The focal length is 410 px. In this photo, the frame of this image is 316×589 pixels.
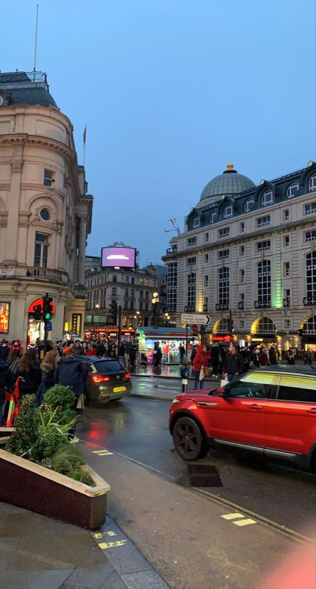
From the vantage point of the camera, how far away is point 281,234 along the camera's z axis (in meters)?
54.9

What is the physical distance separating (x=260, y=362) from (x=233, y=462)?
14.7 m

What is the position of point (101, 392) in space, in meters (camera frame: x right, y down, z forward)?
(-1.72, 2.96, 12.29)

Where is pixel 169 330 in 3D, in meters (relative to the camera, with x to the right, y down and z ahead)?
(0.86, 2.78, 31.83)

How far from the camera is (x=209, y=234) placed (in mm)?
68000

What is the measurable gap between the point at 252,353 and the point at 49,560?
2212 cm

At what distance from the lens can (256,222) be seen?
5906cm

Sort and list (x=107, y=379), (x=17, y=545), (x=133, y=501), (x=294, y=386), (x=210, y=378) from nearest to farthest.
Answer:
(x=17, y=545) < (x=133, y=501) < (x=294, y=386) < (x=107, y=379) < (x=210, y=378)

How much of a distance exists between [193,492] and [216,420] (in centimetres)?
158

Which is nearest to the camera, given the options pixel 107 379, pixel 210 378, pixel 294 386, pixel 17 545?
pixel 17 545

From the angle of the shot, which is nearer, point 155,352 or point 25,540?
point 25,540

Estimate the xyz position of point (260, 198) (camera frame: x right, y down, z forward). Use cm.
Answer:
(1499, -1411, 5972)

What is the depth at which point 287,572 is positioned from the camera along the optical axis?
3578 millimetres

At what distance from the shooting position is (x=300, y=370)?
643 centimetres

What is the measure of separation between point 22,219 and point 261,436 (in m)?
30.7

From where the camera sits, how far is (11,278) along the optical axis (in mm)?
31656

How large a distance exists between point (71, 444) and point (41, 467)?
67 cm

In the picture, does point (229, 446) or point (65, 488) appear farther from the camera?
point (229, 446)

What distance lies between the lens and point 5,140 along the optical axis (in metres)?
33.5

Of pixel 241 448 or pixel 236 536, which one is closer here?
pixel 236 536

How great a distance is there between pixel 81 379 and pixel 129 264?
45.1 m

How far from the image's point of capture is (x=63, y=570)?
3445 mm

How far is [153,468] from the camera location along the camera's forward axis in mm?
6656
